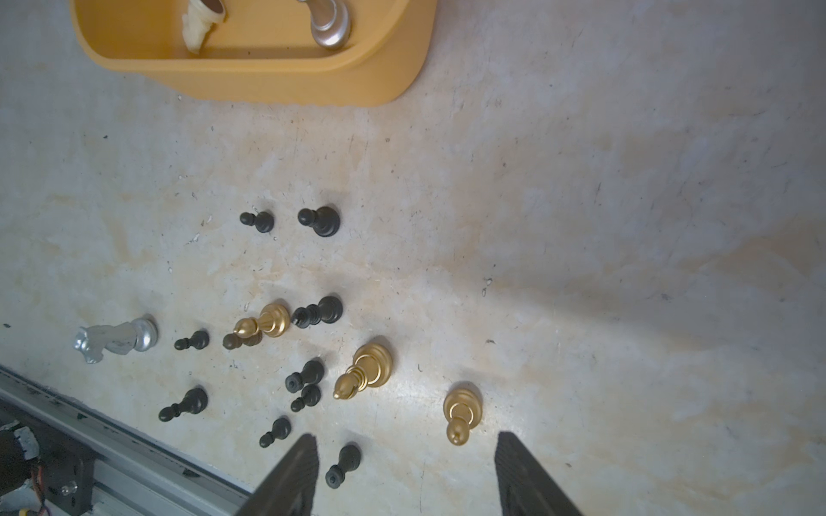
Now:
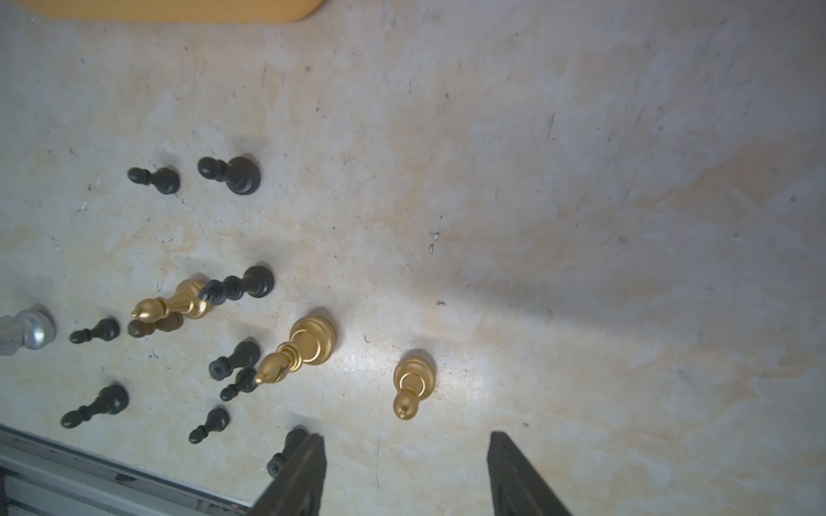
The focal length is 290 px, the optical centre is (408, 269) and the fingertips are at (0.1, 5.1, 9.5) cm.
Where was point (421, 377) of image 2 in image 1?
[469, 407]
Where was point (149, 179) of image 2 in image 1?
[254, 221]
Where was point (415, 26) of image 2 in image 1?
[480, 109]
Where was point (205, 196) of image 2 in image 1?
[293, 235]
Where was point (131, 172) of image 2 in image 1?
[242, 216]
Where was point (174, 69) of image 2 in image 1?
[280, 136]
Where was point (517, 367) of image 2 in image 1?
[561, 408]
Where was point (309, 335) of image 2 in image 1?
[372, 360]
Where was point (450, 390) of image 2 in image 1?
[495, 423]
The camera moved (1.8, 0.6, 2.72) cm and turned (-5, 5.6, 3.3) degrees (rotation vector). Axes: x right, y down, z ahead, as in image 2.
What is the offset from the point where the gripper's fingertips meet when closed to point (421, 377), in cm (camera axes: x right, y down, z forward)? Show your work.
Same point in image 1: (469, 407)
Lens distortion: small
Without the rotation = (469, 407) rotated by (5, -5.6, -3.3) degrees = (445, 372)
Disparity in x = 445 − 421 = 24 px
Pixels from centre = 445 − 408 = 37 px
Depth = (focal length × move right − pixels from centre × move ahead) / disparity = (290 × 1.8 − 37 × 2.72) / 24 = (522 − 100.64) / 24 = 421.36 / 24 = 17.6 cm
Right of the camera ≈ 0.8 cm
Down from the camera ≈ 6.1 cm
From the fingertips = (right, down, depth) − fingertips = (0.8, 6.1, 17.6) − (0.1, 5.1, 9.5) = (0.7, 1.0, 8.1) cm
If I closed now, would that point be between the fingertips? no
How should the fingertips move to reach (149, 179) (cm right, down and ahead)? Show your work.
Same point in image 1: (254, 221)
Lens distortion: small
Without the rotation = (254, 221) rotated by (5, -5.6, -3.3) degrees = (209, 201)
Disparity in x = 209 − 149 = 60 px
Pixels from centre = 209 − 408 = -199 px
Depth = (focal length × move right − pixels from centre × move ahead) / disparity = (290 × 1.8 − (-199) × 2.72) / 60 = (522 − (-541.28)) / 60 = 1063.28 / 60 = 17.7 cm
Right of the camera ≈ -15.8 cm
Down from the camera ≈ -5.2 cm
From the fingertips = (right, down, depth) − fingertips = (-15.8, -5.2, 17.7) − (0.1, 5.1, 9.5) = (-15.9, -10.3, 8.2) cm
If I closed now, would that point be between the fingertips? no
